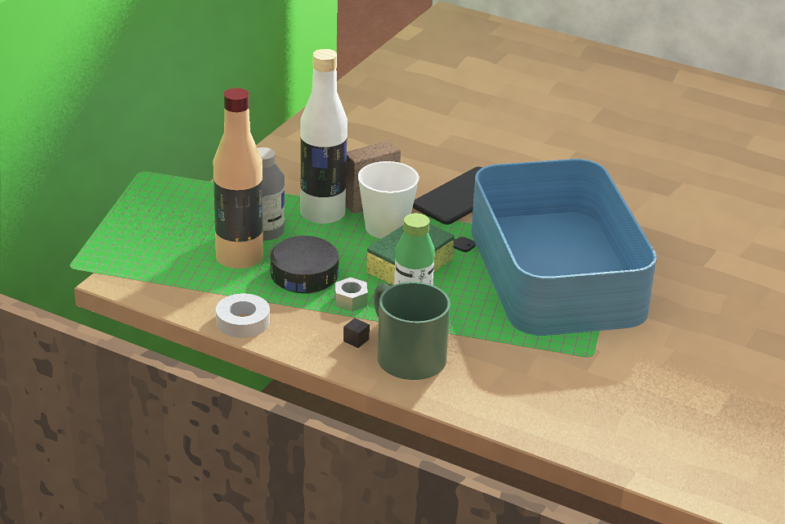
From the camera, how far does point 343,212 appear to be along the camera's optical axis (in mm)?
2174

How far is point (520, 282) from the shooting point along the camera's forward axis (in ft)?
6.38

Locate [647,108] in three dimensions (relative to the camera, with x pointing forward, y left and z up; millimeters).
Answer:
(2458, -381, 229)

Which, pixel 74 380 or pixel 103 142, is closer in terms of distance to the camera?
pixel 74 380

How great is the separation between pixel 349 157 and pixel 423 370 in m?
0.38

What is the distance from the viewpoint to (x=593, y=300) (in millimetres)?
1955

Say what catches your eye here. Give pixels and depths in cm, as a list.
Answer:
- mug (412, 339): 185.8 cm
- nut (351, 294): 199.1 cm

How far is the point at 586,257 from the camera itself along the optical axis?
2109mm

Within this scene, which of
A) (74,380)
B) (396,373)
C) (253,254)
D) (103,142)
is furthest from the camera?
(103,142)

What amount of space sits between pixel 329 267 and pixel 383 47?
0.68 metres

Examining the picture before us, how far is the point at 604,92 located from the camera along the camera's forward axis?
98.22 inches

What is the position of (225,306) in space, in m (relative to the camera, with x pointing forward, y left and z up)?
(1.964, 0.200, -0.053)

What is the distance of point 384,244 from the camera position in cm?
205.4

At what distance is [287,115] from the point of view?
9.296ft

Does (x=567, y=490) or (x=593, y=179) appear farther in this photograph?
(x=567, y=490)

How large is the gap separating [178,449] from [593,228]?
0.77 m

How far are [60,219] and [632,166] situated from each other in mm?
808

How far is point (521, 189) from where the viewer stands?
216.4cm
